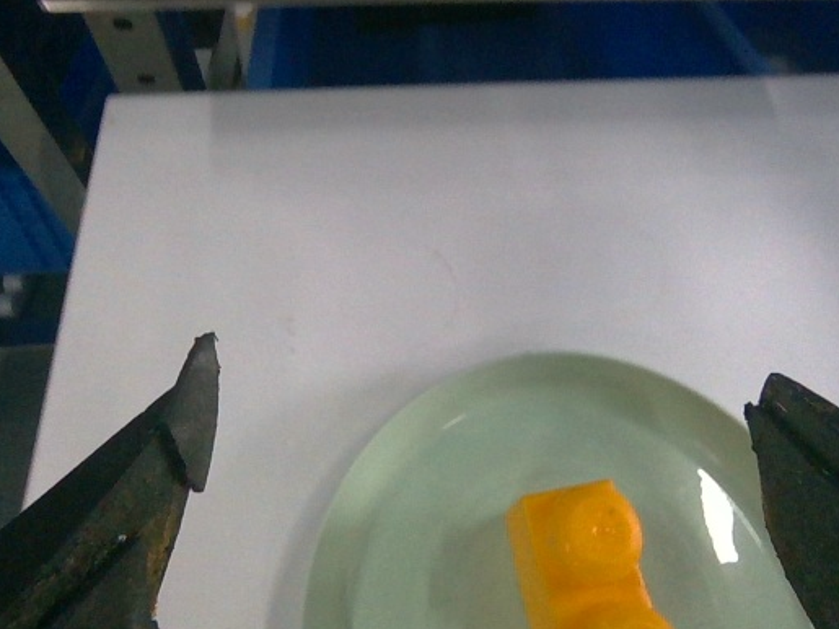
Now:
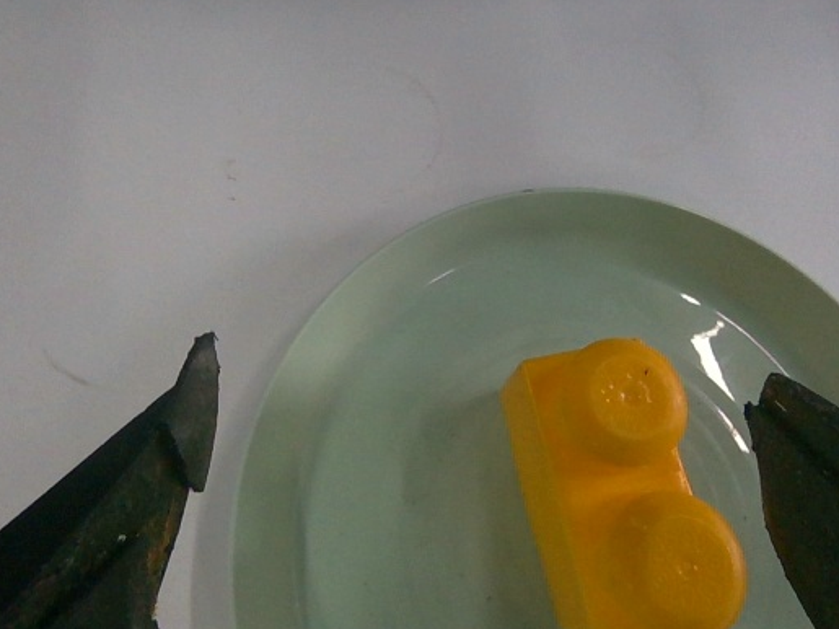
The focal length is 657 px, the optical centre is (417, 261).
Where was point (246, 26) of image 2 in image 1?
[302, 204]
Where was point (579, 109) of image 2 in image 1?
[567, 277]
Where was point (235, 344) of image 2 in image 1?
[295, 472]
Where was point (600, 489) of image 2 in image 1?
[580, 599]
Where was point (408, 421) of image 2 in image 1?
[432, 538]
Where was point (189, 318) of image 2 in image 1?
[259, 449]
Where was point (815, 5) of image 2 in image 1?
[756, 190]
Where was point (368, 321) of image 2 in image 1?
[402, 455]
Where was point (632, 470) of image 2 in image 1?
[604, 584]
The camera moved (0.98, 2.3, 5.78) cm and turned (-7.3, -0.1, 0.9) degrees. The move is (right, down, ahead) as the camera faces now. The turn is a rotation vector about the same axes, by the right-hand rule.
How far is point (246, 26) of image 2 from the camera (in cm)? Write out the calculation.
Same point in image 1: (302, 204)
Lens distortion: small
Corrected for the turn = (302, 204) rotated by (7.3, 0.1, -0.9) degrees = (299, 120)
Parallax in y = 120 - 26 = 94 px
Pixels from centre = 120 - 261 = -141 px
Depth = (focal length · move down - pixels from centre · move ahead) / parallax = (657 · 2.3 - (-141) · 5.78) / 94 = (1511.1 - (-814.98)) / 94 = 2326.08 / 94 = 24.7 cm
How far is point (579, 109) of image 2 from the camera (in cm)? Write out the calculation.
Same point in image 1: (567, 277)
Lens distortion: small
Corrected for the turn = (567, 277) rotated by (7.3, 0.1, -0.9) degrees = (569, 191)
Parallax in y = 191 - 109 = 82 px
Pixels from centre = 191 - 261 = -70 px
Depth = (focal length · move down - pixels from centre · move ahead) / parallax = (657 · 2.3 - (-70) · 5.78) / 82 = (1511.1 - (-404.6)) / 82 = 1915.7 / 82 = 23.4 cm
